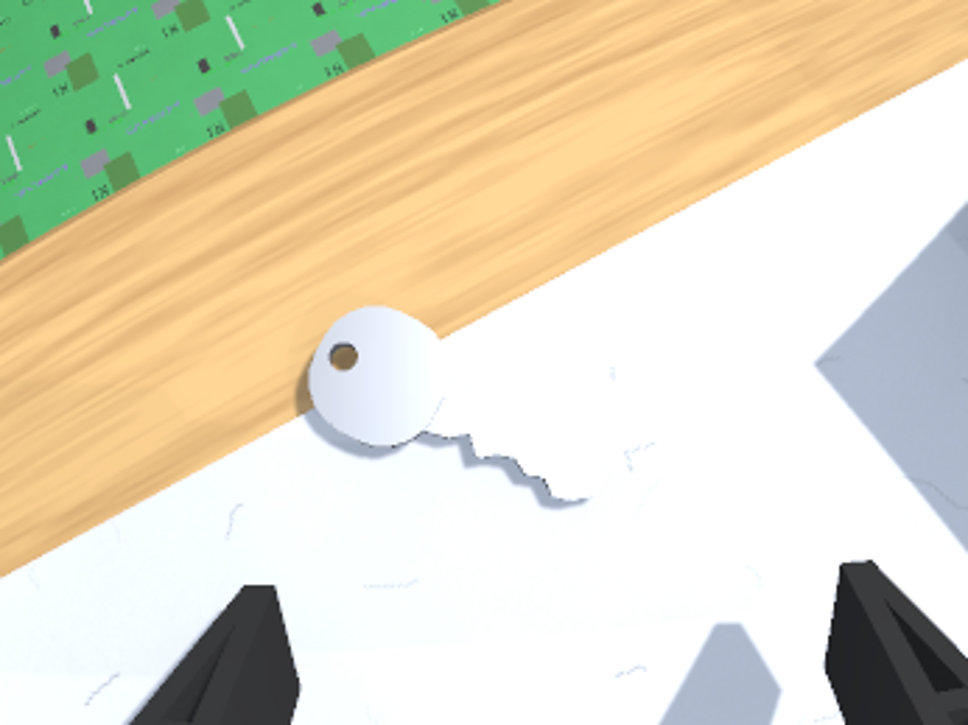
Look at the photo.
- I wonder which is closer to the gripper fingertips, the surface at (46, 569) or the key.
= key
